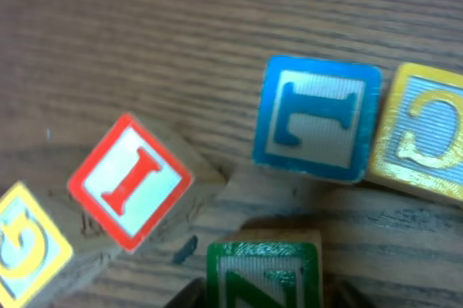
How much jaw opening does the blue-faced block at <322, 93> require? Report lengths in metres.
Approximately 0.029 m.
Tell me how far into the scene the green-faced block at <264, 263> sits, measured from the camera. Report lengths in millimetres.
Approximately 83 mm.
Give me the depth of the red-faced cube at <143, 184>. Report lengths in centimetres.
Approximately 9.0 cm.
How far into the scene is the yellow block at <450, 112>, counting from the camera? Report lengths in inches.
Approximately 3.0 in.
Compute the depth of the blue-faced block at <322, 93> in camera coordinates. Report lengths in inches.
Approximately 3.2 in.
